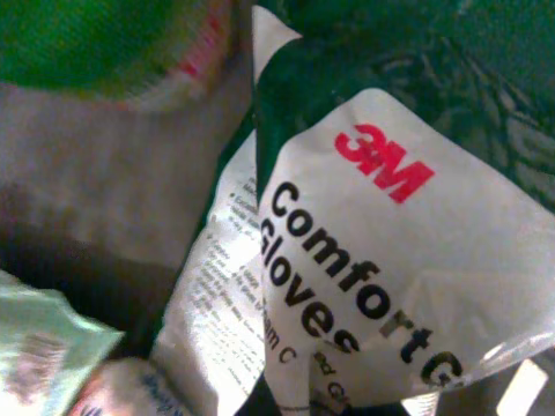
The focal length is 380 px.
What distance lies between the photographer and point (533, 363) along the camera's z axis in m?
0.134

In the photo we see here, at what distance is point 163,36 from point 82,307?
0.130 meters

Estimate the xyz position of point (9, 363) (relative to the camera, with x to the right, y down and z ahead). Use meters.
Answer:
(-0.095, 0.056, 0.143)

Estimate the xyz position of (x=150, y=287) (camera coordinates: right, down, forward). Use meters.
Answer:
(-0.054, 0.034, 0.168)

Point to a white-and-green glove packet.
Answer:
(406, 254)

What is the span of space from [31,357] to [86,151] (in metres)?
0.080

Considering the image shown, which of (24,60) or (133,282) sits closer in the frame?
(24,60)

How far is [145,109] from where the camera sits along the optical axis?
13.8 cm

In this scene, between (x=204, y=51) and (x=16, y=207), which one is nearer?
(x=204, y=51)

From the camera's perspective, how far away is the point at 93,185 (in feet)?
0.534

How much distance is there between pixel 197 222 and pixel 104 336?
0.181 ft

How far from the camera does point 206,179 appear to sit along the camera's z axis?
0.517 feet

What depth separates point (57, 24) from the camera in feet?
0.237

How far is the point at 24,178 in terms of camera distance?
16.4 cm

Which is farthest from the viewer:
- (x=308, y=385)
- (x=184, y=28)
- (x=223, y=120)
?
(x=223, y=120)

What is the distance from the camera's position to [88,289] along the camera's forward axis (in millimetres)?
170

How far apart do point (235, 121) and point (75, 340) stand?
0.337 ft

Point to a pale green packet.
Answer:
[1,335]

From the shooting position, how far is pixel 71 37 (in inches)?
2.91
